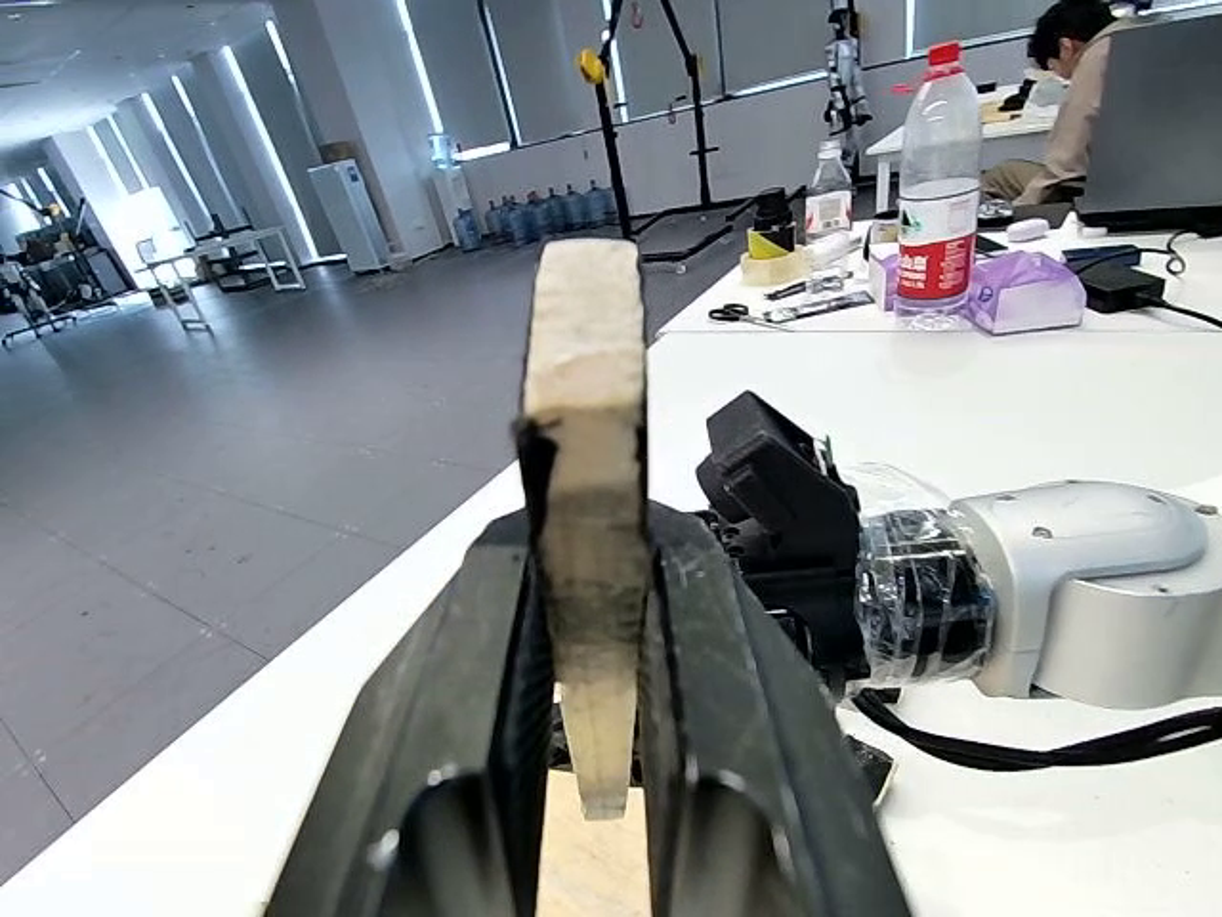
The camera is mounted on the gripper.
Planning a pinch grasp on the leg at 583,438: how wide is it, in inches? About 0.5 inches
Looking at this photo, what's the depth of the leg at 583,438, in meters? About 0.063 meters
